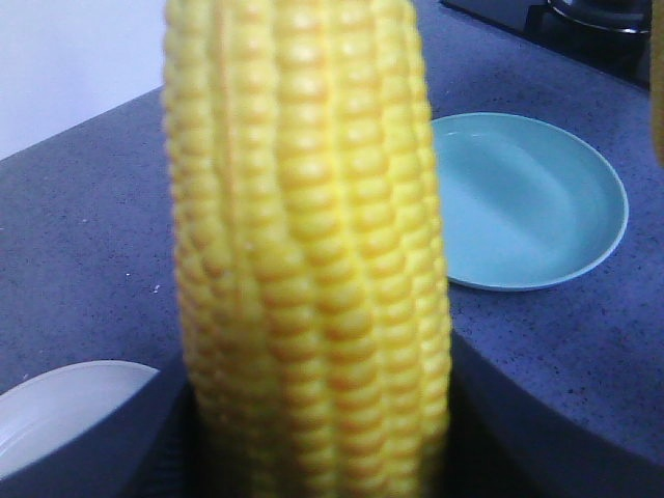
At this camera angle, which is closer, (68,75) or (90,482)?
(90,482)

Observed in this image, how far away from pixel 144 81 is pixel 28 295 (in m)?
0.31

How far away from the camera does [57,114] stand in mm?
587

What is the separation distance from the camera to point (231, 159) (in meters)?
0.08

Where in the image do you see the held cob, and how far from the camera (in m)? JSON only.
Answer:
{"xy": [312, 259], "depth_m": 0.084}

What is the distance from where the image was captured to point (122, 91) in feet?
2.05

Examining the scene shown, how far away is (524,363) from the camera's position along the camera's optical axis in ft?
1.16

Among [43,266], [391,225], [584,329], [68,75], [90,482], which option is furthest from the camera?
[68,75]

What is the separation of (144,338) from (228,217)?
348 mm

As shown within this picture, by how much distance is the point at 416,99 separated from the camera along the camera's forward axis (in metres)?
0.09

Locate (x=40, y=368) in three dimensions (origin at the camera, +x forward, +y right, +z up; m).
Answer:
(0.392, -0.213, -0.107)

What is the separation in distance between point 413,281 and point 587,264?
34.9cm

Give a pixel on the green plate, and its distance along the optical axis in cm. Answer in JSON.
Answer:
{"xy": [530, 201], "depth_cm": 44.7}

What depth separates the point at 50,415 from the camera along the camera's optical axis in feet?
1.10

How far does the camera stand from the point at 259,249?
0.277ft

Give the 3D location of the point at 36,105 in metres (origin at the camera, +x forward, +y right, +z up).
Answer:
(0.570, -0.315, 0.139)

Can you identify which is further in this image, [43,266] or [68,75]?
[68,75]

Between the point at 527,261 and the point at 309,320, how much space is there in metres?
0.35

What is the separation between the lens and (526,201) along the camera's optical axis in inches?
17.58
